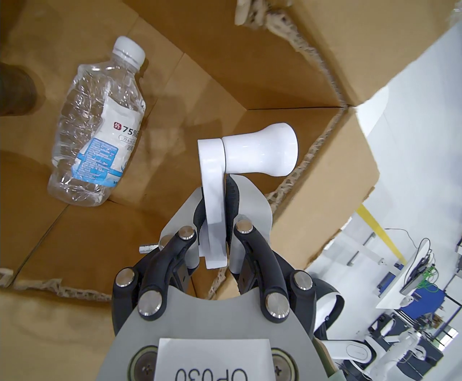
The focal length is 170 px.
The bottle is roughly 81 millimetres across.
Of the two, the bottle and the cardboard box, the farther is the bottle.
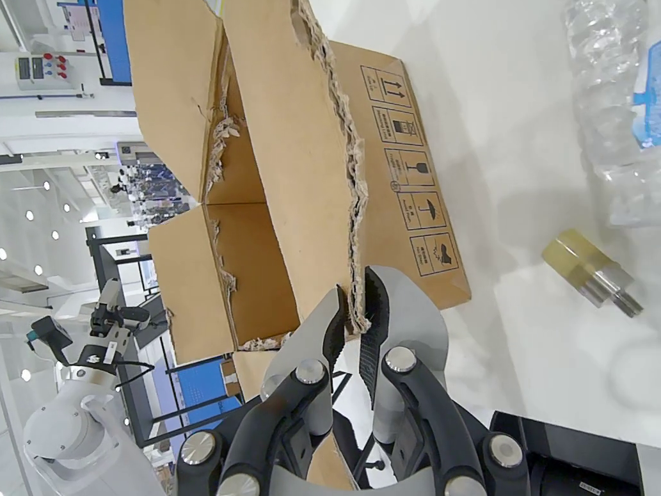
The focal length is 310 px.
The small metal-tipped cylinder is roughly 26 millimetres across.
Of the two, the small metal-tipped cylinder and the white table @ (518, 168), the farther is the white table.
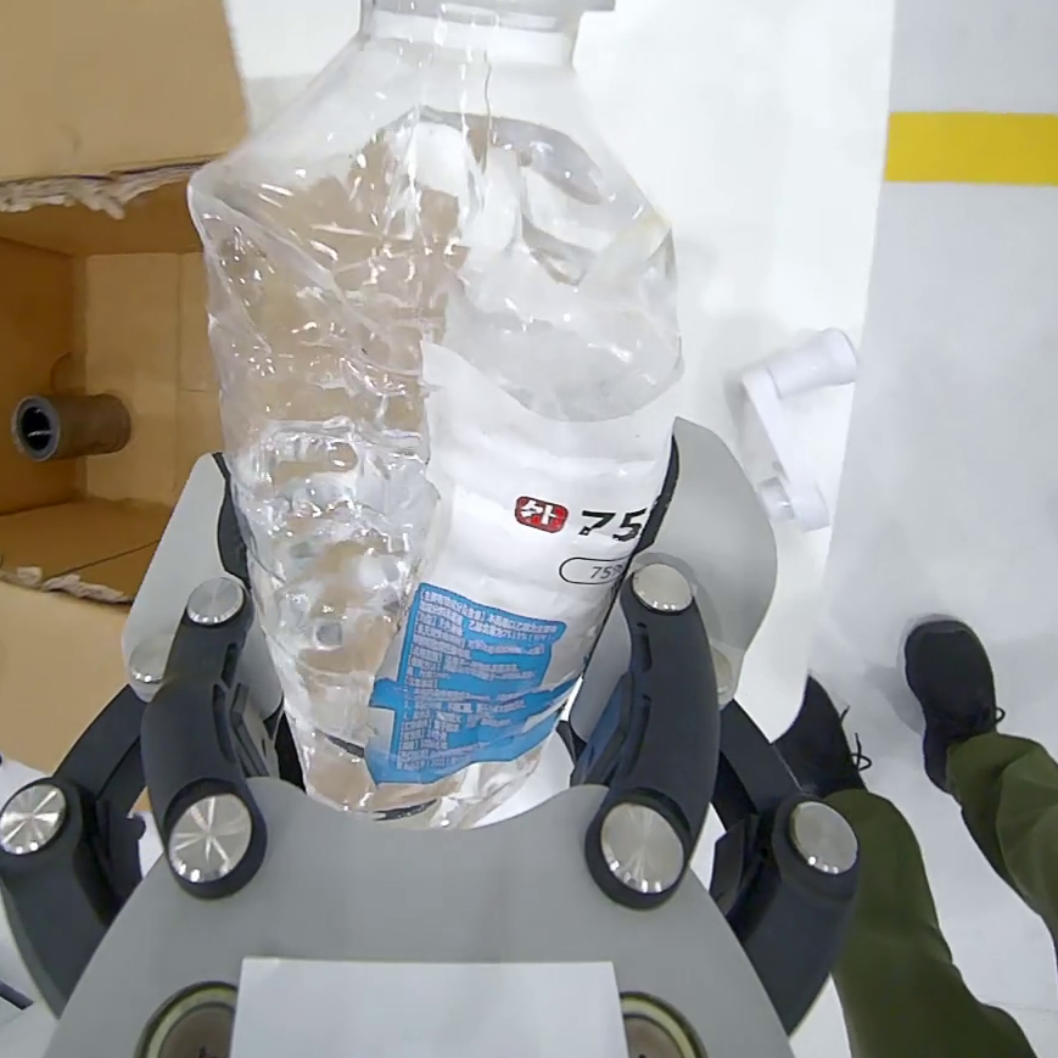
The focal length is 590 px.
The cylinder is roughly 49 millimetres across.
